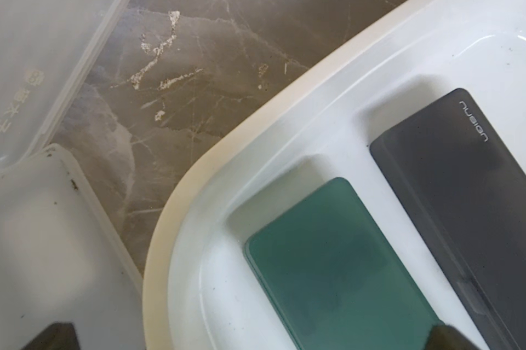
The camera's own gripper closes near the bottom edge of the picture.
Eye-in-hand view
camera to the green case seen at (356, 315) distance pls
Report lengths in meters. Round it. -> 0.19 metres
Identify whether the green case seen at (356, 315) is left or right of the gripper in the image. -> Right
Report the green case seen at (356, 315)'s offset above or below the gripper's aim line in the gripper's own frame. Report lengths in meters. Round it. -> Down: 0.08 metres
